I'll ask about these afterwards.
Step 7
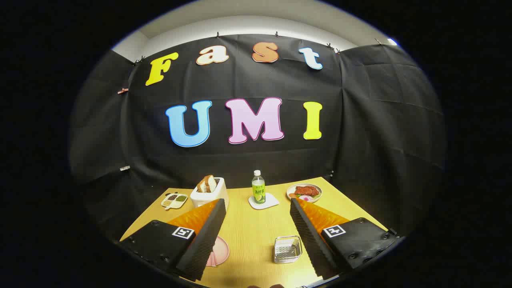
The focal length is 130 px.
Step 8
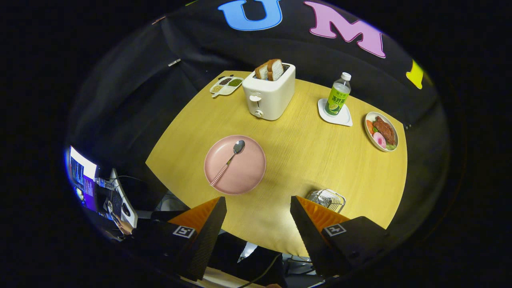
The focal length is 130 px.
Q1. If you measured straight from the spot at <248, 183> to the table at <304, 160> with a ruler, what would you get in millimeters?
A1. 183

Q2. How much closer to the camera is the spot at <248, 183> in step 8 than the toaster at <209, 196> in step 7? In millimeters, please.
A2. 96

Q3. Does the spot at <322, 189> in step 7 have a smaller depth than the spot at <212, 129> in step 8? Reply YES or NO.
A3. NO.

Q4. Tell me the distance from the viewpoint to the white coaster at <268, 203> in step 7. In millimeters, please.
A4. 601

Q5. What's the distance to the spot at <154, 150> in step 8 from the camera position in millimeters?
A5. 482

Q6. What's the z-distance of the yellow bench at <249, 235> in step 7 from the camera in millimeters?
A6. 396

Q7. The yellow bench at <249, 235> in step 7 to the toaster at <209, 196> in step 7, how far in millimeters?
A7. 240

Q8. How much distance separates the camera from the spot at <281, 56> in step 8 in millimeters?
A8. 474

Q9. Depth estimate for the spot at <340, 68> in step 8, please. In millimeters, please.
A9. 381

